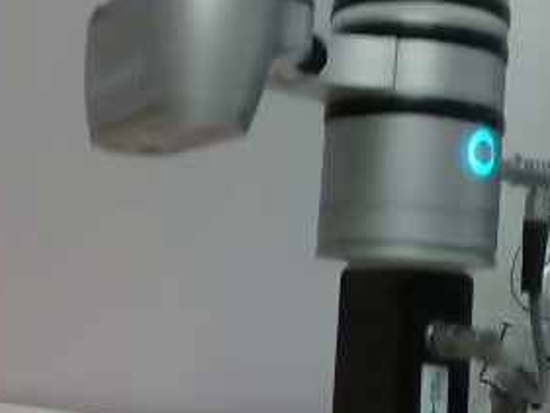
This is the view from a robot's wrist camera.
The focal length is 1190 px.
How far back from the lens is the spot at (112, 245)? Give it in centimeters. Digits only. 77.8
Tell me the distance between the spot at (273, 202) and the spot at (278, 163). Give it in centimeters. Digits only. 2.5
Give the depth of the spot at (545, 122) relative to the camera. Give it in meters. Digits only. 2.315
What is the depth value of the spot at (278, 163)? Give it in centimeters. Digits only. 75.4
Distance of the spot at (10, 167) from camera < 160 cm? yes
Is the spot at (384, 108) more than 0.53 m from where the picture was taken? no
